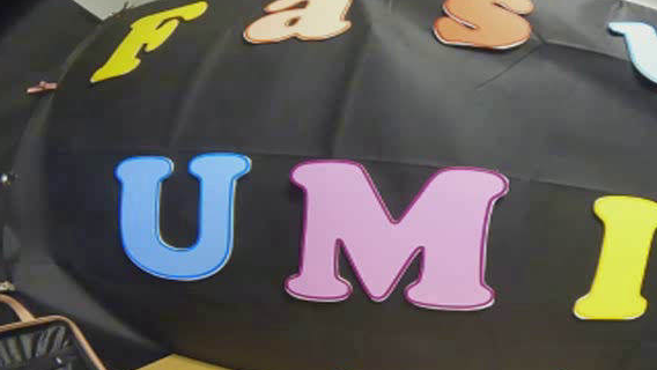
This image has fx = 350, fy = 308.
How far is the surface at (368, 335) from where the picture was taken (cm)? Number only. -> 58.4
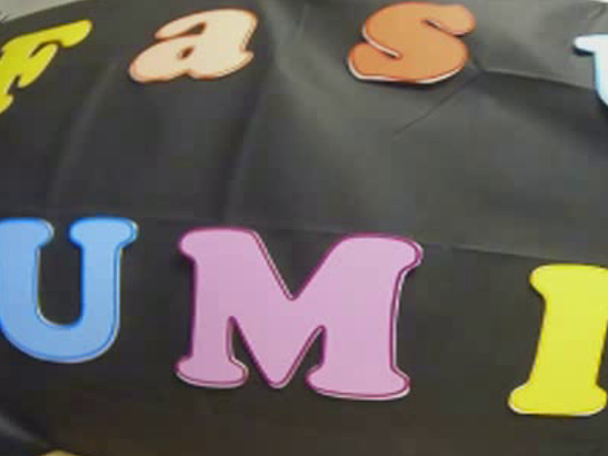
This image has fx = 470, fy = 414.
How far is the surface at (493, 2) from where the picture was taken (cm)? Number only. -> 71.4
